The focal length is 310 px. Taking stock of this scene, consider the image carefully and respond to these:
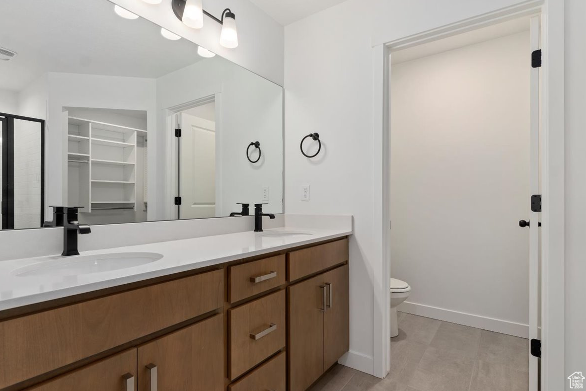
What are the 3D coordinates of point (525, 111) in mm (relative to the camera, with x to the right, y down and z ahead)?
(1848, -671, 2471)

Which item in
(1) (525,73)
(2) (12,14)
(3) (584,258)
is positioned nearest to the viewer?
(2) (12,14)

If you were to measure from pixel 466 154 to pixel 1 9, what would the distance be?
3.05 meters

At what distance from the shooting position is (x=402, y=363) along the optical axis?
206 centimetres

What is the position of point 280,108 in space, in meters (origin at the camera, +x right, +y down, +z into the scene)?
(-0.09, -0.66, 2.36)

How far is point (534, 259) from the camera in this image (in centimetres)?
156

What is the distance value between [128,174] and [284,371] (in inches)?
46.7

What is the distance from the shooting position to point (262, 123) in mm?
2247

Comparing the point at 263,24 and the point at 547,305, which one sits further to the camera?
the point at 263,24

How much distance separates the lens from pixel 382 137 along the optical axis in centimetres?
191

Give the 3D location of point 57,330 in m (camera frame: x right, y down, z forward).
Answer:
(-0.56, 0.32, 0.74)

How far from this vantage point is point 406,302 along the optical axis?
3002 millimetres

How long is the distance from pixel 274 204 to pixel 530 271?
61.4 inches

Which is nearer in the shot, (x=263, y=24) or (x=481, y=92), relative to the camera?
(x=263, y=24)

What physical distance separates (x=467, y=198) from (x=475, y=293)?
81 cm

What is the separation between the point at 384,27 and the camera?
192 cm

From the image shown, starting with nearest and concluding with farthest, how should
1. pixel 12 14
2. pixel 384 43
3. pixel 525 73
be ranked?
pixel 12 14, pixel 384 43, pixel 525 73

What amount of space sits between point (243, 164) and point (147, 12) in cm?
99

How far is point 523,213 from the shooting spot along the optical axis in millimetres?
2471

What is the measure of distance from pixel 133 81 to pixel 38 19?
394 mm

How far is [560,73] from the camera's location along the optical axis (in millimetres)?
1449

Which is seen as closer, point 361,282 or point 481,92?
point 361,282

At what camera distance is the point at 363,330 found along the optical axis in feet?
6.56
